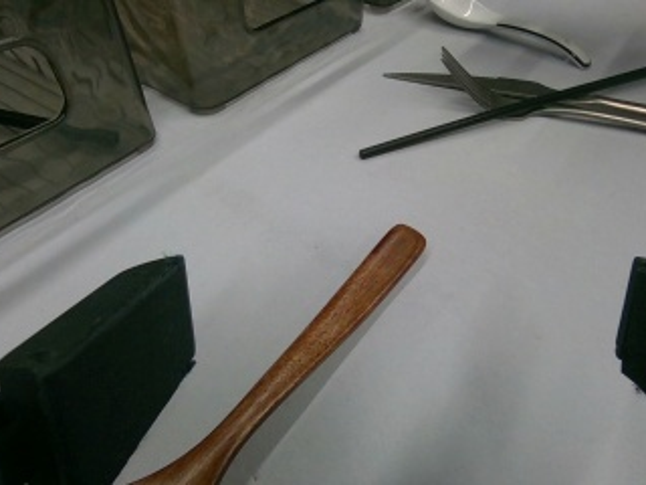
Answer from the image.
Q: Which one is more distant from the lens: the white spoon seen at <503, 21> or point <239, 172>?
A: Probably the white spoon seen at <503, 21>.
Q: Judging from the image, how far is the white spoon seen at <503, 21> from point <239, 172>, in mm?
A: It comes to 228 mm.
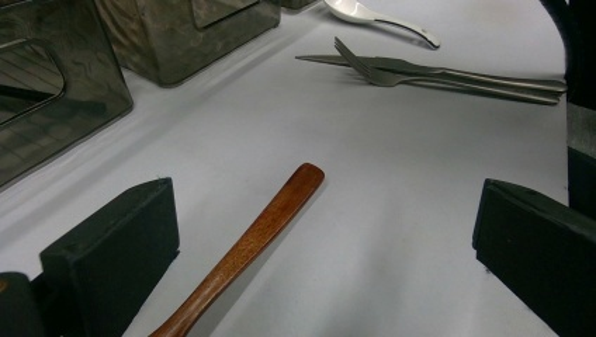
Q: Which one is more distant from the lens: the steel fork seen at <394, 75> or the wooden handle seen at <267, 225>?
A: Probably the steel fork.
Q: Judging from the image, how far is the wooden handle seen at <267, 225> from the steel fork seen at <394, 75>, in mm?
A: It comes to 177 mm.
